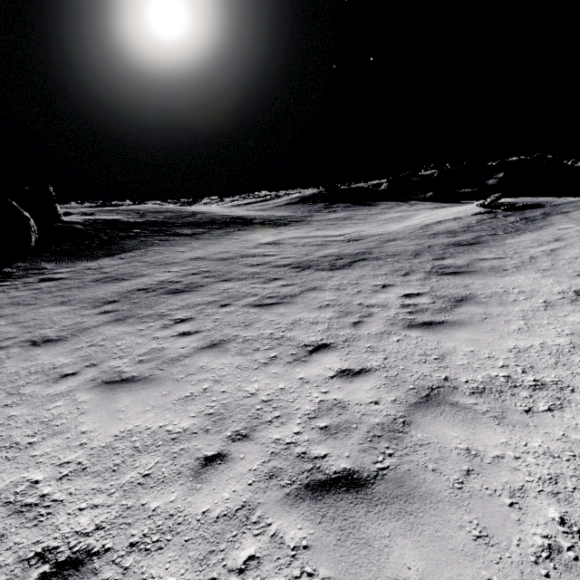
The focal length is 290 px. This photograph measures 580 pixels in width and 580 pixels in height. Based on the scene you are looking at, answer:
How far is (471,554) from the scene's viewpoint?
2059mm

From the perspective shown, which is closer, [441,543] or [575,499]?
[441,543]

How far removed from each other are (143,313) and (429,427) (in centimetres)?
817

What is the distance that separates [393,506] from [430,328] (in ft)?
12.8

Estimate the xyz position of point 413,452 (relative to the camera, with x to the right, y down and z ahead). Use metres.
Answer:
(1.26, 1.65, 2.95)

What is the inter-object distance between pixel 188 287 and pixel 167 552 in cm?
947

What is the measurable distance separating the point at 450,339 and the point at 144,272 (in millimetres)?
13335

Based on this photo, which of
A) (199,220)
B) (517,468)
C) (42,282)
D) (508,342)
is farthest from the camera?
(199,220)

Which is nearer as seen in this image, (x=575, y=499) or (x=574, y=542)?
(x=574, y=542)

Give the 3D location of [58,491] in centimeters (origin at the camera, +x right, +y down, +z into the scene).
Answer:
(-237, 207, 297)

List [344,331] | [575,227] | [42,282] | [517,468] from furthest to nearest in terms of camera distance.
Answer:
[42,282] → [575,227] → [344,331] → [517,468]

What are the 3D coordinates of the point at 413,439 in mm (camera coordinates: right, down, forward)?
(1323, 1604, 3102)

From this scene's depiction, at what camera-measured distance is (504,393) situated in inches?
143

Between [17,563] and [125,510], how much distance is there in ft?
2.52

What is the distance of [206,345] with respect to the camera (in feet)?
20.0

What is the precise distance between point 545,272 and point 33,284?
19740 mm

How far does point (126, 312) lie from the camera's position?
355 inches

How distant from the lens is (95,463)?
3.30 m

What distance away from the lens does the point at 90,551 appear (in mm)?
2363

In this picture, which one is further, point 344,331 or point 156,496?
point 344,331

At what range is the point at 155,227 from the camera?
80.7ft

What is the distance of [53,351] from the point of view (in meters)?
6.77

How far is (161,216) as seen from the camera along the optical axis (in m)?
29.5
